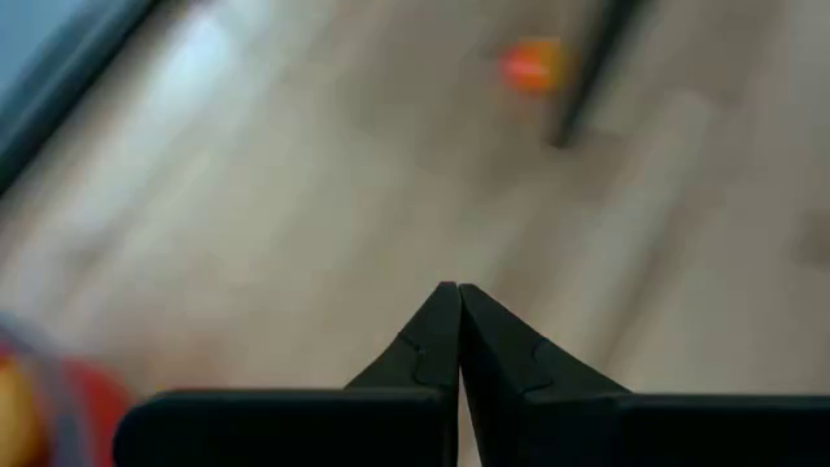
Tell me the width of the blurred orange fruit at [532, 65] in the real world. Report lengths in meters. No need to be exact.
0.04 m.
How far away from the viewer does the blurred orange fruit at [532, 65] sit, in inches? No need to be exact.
10 in.
